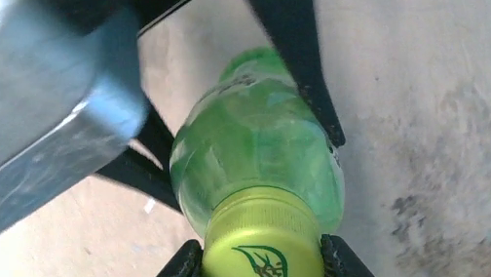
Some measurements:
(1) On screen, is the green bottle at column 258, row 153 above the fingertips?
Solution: yes
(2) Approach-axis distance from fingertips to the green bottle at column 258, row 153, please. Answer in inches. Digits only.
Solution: 1.1
